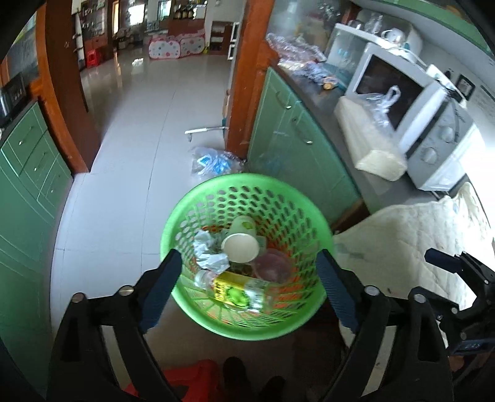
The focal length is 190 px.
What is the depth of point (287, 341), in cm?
74.3
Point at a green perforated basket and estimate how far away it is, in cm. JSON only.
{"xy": [294, 226], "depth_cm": 36.4}
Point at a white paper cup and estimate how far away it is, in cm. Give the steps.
Location: (241, 247)
Edges: (221, 248), (259, 248)
Apparent span = 259 - 221 = 38 px
Real span ≈ 7.1 cm
Depth = focal length × real span / apparent span = 190 × 7.1 / 38 = 35.5 cm
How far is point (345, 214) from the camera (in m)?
0.384
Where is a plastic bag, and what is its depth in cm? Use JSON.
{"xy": [210, 162], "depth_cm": 112.2}
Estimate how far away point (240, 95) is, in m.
0.897
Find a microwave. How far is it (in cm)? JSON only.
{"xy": [380, 70], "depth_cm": 35.4}
